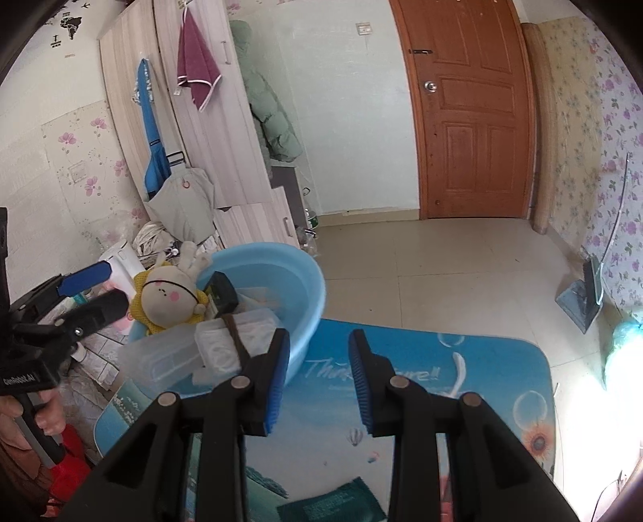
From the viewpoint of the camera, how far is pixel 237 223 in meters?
1.006

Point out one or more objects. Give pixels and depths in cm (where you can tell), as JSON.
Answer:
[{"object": "blue printed table mat", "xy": [422, 385]}, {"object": "plush rabbit", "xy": [168, 297], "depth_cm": 24.1}]

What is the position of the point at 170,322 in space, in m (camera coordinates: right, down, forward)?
(-0.170, 0.059, 0.243)

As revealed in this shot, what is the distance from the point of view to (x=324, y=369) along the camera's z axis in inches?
10.41

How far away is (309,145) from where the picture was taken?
4.455 ft

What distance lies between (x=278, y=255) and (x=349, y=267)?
38.31 inches

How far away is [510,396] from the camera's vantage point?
17.5cm

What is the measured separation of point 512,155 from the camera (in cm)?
106.9

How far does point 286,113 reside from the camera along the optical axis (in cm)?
123.1

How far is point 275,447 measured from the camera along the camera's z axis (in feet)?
0.641

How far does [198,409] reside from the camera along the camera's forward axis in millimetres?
64

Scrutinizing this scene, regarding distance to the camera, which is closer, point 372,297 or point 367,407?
point 367,407

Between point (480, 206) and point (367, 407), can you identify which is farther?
point (480, 206)

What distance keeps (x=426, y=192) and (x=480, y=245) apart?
474mm

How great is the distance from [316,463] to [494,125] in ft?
5.587

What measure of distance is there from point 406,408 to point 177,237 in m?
1.005

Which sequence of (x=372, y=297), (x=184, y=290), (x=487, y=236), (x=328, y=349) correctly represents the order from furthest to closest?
(x=487, y=236) > (x=372, y=297) > (x=328, y=349) > (x=184, y=290)

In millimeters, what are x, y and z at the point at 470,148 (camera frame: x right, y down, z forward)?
(915, -735, 1143)
